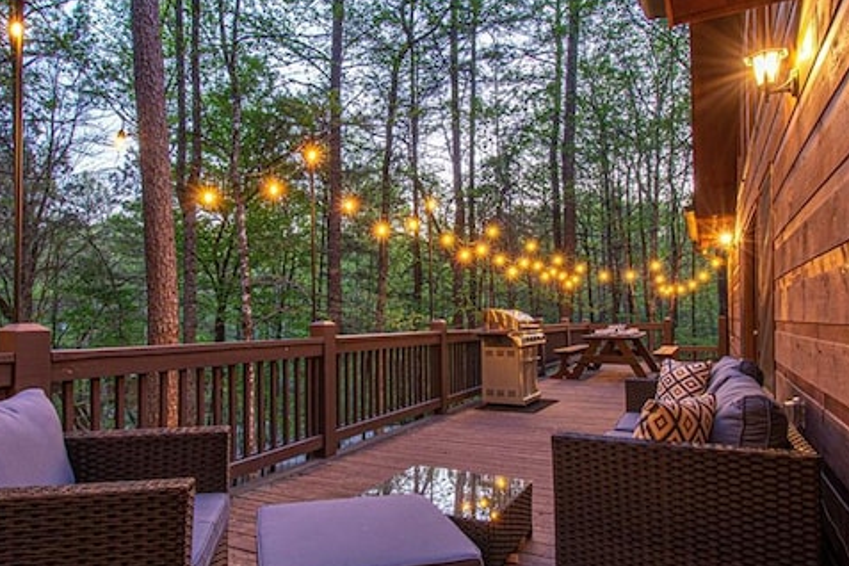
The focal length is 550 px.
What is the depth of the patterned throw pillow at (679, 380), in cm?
336.3
